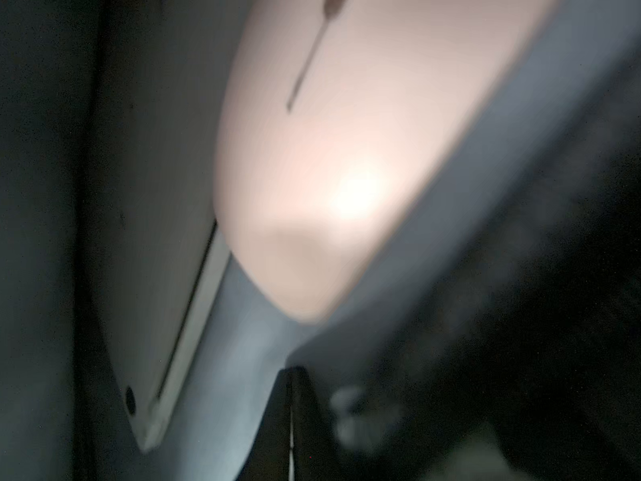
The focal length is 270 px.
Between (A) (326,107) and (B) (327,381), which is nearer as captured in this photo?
(A) (326,107)

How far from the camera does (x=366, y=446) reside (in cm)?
8.4

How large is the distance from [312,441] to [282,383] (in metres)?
0.022

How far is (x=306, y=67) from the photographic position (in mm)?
55

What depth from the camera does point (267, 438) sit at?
2.54 inches

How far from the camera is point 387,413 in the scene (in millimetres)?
81

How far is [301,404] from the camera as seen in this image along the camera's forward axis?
2.97 inches

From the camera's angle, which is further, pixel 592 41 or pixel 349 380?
pixel 349 380

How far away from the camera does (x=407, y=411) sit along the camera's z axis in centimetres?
7.7

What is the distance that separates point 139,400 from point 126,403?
0.023 meters

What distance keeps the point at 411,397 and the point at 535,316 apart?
36 millimetres

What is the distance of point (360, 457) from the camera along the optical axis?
8.5 centimetres

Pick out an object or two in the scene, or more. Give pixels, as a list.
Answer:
- mouse (333, 167)
- laptop (150, 186)

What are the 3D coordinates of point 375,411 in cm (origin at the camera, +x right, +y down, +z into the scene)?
(1.6, 4.7, 8.2)

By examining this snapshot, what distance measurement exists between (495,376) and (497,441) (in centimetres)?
1.3

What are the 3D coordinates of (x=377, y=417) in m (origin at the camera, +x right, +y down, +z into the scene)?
(0.016, 0.049, 0.082)

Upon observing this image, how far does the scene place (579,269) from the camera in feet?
0.186
